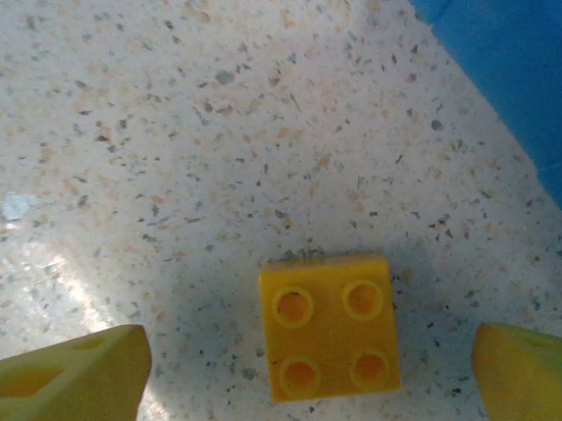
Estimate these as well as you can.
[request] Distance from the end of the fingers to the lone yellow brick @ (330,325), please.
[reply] about 0.7 centimetres
